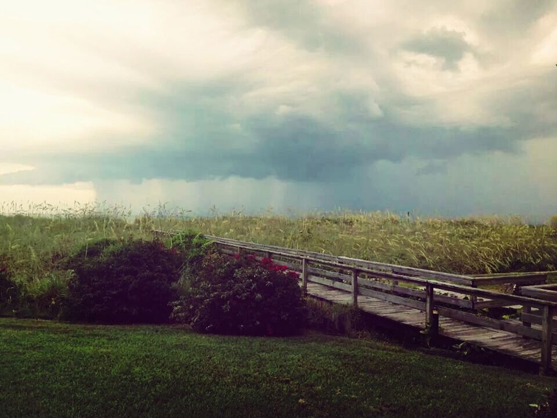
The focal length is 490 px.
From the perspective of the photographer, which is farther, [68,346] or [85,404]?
[68,346]

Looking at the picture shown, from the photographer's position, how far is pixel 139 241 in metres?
12.6

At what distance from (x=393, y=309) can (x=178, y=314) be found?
4.74 meters

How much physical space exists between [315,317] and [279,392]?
457 cm

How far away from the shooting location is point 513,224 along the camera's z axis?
2281 cm

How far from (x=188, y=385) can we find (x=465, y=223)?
2081 cm

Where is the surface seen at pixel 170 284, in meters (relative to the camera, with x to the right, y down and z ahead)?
(-2.60, 1.80, 11.71)

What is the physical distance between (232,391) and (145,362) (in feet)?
5.68

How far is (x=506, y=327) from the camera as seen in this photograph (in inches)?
329

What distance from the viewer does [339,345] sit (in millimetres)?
8711

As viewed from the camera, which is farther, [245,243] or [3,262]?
[245,243]

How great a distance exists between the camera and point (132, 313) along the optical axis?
1071 centimetres

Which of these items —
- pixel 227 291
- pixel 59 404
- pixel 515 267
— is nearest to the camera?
pixel 59 404

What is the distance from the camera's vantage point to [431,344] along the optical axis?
30.3 ft

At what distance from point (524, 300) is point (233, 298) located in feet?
17.3

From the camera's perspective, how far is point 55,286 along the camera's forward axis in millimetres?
11898

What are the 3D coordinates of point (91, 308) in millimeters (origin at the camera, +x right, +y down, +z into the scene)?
(-4133, 2205, 10812)

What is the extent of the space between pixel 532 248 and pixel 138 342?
589 inches

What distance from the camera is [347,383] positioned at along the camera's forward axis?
22.1 feet

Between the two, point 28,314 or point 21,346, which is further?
point 28,314

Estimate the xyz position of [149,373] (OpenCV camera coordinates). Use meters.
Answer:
(-1.81, 2.30, 6.84)

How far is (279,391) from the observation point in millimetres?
6332

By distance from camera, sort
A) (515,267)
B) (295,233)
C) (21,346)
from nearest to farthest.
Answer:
(21,346) → (515,267) → (295,233)
